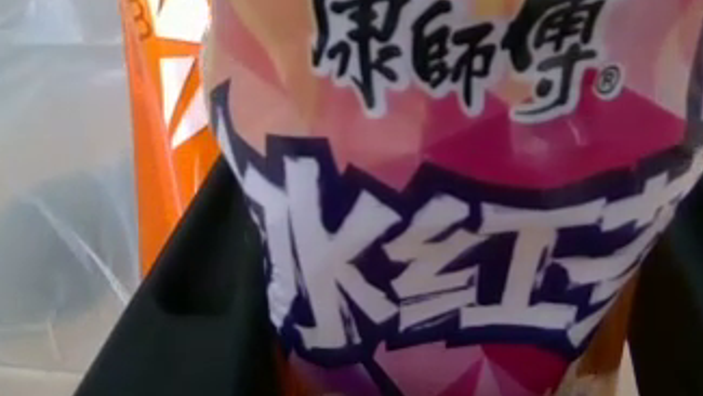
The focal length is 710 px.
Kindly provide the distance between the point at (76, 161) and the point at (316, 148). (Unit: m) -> 0.209m
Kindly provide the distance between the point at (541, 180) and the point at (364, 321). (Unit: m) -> 0.025m
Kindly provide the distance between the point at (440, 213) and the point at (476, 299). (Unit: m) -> 0.013m
